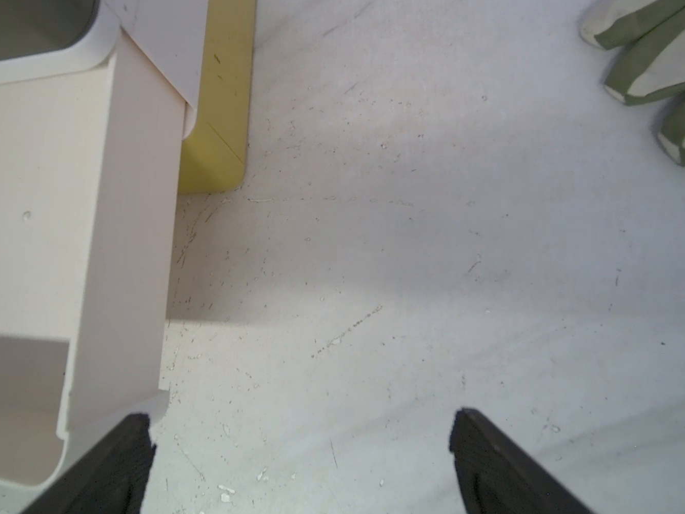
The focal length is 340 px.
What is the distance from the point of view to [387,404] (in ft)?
0.72

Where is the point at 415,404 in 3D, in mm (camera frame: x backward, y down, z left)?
(-219, 81, -41)

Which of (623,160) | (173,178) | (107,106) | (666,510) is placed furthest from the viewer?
(623,160)

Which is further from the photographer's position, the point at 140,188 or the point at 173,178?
the point at 173,178

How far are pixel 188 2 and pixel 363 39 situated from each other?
139 mm

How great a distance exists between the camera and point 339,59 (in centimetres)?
26.2

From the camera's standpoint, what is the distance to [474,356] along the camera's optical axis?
22.0 cm

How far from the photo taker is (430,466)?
213 millimetres

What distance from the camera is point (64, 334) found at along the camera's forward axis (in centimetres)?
16.7

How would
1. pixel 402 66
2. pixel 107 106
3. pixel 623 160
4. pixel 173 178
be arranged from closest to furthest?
1. pixel 107 106
2. pixel 173 178
3. pixel 623 160
4. pixel 402 66

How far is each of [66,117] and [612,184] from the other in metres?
0.33

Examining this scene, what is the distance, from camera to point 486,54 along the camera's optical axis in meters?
0.25

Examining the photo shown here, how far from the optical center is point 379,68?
258 millimetres

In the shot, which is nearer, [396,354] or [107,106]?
[107,106]

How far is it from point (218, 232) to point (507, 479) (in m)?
0.22

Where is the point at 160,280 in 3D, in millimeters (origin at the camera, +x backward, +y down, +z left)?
(-157, 10, 88)

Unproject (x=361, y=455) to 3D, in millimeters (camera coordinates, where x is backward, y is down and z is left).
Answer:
(-217, 110, -9)

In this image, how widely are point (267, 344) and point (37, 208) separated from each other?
0.16 m

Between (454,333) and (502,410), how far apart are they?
0.147 ft

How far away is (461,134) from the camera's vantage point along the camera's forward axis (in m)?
0.24

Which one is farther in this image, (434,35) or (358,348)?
(434,35)

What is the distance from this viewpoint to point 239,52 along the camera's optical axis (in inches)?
9.50

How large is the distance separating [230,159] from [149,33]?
9.2 centimetres
